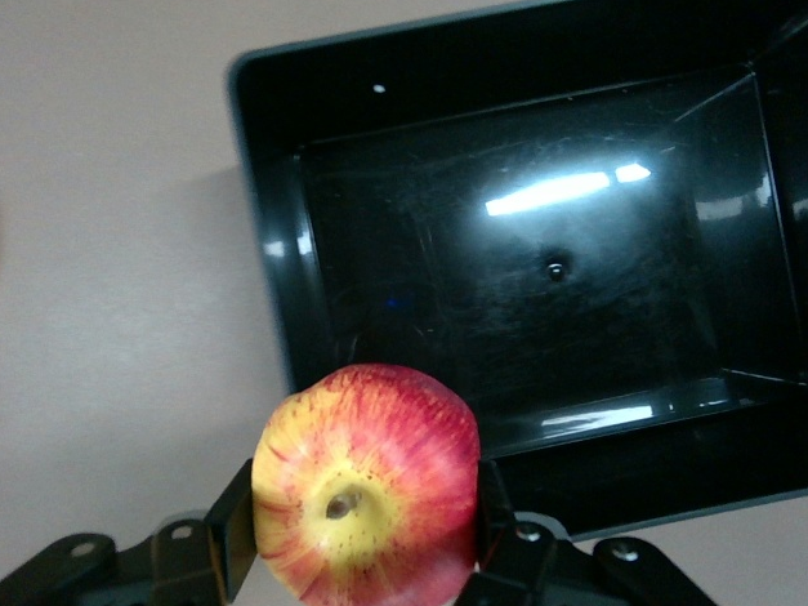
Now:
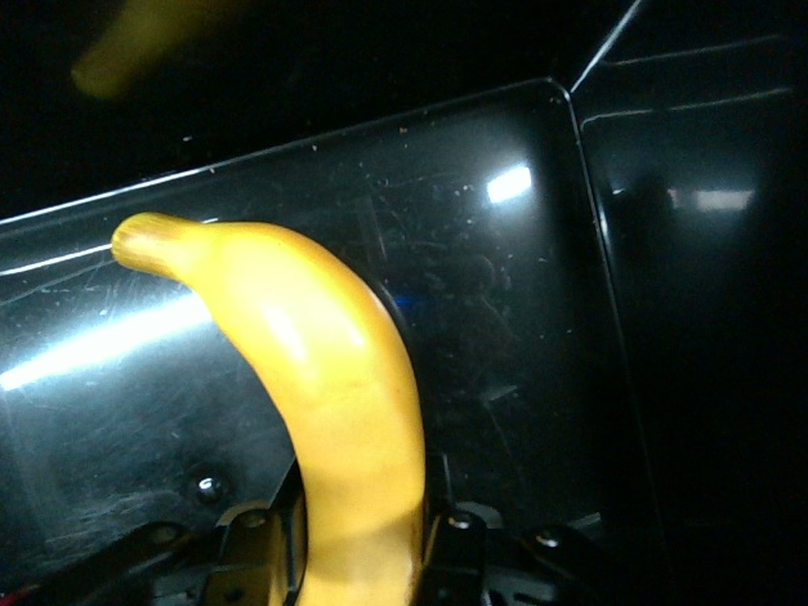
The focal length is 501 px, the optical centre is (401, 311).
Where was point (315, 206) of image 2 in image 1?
[623, 121]
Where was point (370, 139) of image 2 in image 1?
[653, 89]
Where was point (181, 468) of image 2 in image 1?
[541, 258]
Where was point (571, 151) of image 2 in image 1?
[753, 101]
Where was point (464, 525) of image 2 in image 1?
on the gripper
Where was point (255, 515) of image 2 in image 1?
on the gripper
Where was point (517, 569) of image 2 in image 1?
on the gripper
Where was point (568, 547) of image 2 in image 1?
on the gripper
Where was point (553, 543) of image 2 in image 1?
on the gripper
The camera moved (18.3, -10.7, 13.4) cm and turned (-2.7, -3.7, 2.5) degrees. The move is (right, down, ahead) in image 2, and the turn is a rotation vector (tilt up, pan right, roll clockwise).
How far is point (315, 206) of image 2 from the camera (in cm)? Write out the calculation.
Same point in image 1: (623, 121)
Lens distortion: small
Without the rotation = (623, 121) rotated by (2.7, 3.7, -2.5) degrees = (658, 76)
Parallax in x = 658 - 315 = 343 px
Pixels from centre = 658 - 401 = 257 px
Depth = (focal length * move right - pixels from centre * move ahead) / parallax = (501 * 18.3 - 257 * 13.4) / 343 = (9168.3 - 3443.8) / 343 = 5724.5 / 343 = 16.7 cm
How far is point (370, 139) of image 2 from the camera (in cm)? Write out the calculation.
Same point in image 1: (653, 89)
Lens distortion: small
Without the rotation = (653, 89) rotated by (2.7, 3.7, -2.5) degrees = (690, 39)
Parallax in x = 690 - 370 = 320 px
Pixels from centre = 690 - 401 = 289 px
Depth = (focal length * move right - pixels from centre * move ahead) / parallax = (501 * 18.3 - 289 * 13.4) / 320 = (9168.3 - 3872.6) / 320 = 5295.7 / 320 = 16.5 cm
